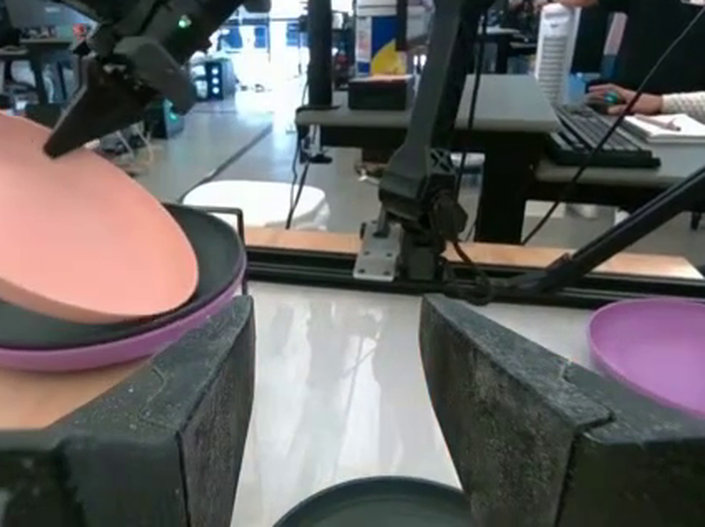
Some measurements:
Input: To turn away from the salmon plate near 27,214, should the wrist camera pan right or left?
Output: right
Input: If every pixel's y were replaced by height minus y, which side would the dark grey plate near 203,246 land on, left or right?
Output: left
